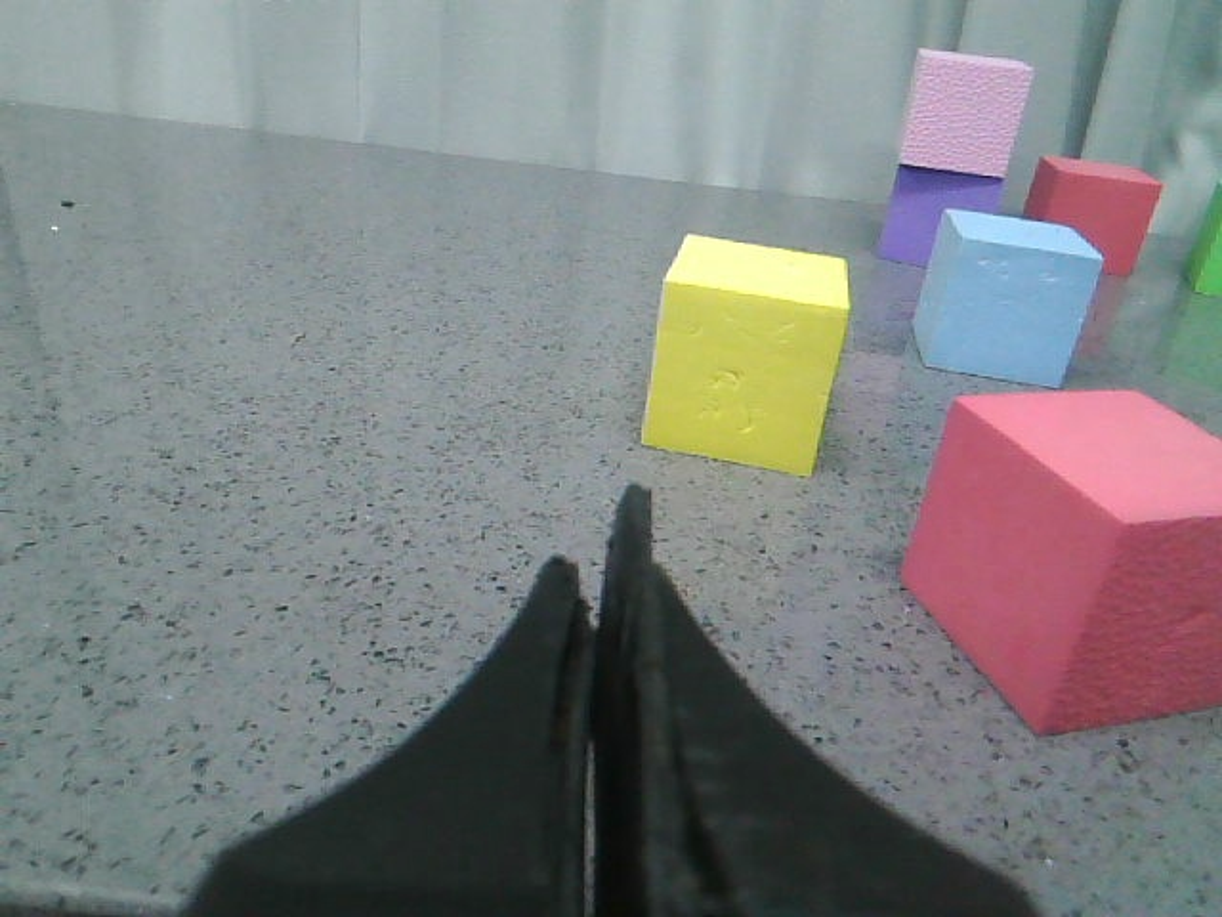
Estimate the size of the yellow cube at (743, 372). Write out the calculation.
Actual size ≈ 8.0 cm
Edge pixels: (729, 460), (765, 247)
Apparent size = sqrt((765 - 729)^2 + (460 - 247)^2) = 216 px
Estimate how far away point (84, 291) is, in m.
0.402
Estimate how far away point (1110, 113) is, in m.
0.701
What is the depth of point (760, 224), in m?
0.639
